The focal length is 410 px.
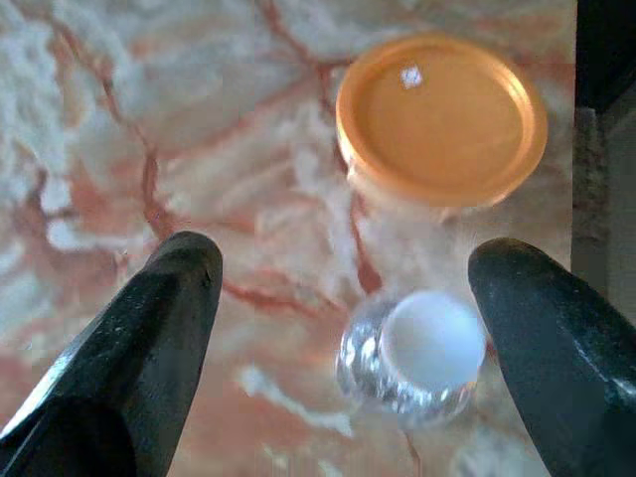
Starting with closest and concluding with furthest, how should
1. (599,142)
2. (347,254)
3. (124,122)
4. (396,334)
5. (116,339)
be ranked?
1. (116,339)
2. (396,334)
3. (347,254)
4. (124,122)
5. (599,142)

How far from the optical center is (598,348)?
0.200ft

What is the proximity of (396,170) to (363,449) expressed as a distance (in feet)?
0.546

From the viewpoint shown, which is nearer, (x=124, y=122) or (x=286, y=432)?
(x=286, y=432)

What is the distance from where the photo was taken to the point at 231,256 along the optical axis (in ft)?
0.927

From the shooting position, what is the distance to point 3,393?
0.829 feet

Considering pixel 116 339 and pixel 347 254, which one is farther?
pixel 347 254

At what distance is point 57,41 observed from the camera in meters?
0.377

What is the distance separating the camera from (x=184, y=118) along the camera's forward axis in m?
0.333

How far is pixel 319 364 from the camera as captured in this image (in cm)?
25.3

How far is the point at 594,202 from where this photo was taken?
3.361ft

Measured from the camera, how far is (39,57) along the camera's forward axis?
0.368 meters

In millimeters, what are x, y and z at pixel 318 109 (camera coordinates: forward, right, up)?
(330, -2, 104)

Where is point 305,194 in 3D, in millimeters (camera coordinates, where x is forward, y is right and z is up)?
(300, -11, 32)

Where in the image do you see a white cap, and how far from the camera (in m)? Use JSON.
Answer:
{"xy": [432, 342], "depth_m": 0.125}

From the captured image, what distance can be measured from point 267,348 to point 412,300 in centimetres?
15.2

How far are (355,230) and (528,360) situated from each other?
0.214 m
